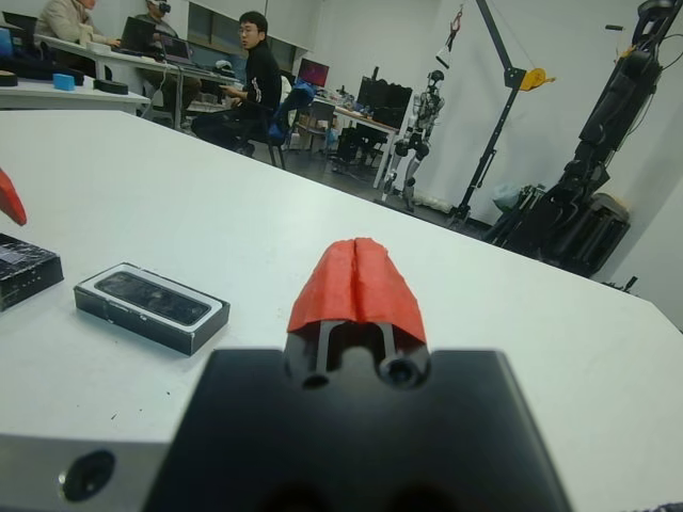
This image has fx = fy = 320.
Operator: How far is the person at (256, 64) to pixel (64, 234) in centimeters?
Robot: Approx. 269.8 cm
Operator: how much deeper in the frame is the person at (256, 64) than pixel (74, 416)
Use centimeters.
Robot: Approx. 227.6 cm
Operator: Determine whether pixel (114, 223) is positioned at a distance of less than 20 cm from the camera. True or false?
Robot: False
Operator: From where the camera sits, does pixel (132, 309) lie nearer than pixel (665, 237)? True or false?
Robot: True
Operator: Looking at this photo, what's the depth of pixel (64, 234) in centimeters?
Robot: Approx. 33.1 cm
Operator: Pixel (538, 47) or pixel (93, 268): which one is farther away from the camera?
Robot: Pixel (538, 47)
